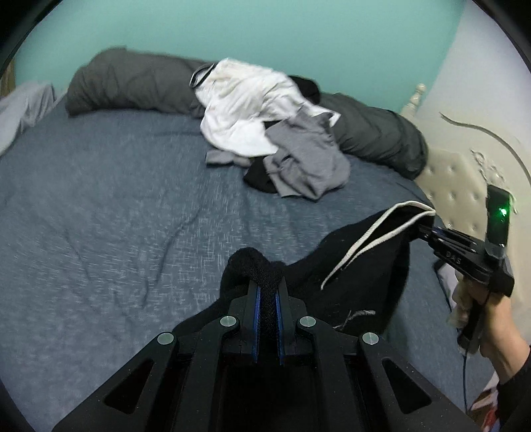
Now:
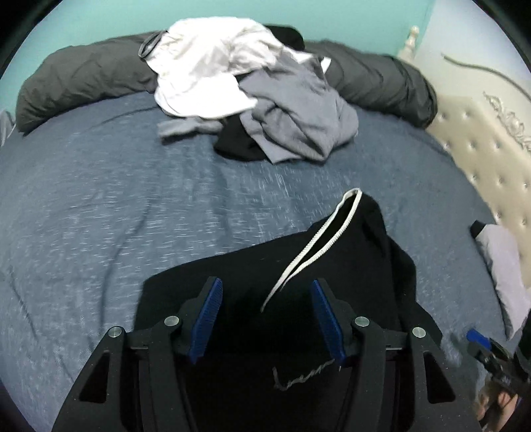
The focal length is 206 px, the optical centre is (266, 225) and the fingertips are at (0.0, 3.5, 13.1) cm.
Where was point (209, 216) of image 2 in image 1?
[238, 222]
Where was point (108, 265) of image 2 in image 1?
[169, 238]
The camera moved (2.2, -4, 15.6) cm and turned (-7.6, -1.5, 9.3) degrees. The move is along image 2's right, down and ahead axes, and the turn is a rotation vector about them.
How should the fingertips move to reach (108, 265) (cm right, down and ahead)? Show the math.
Match in image 1: (169, 238)
Lens distortion: too large to triangulate
Estimated depth ~ 17.9 cm
Right of the camera ~ -17.8 cm
Down from the camera ~ 4.4 cm
Offset = (right, down, depth) - fingertips = (-17.8, 4.4, 17.9) - (0.0, 3.5, 13.1) = (-17.8, 0.9, 4.8) cm
Between the fingers? no
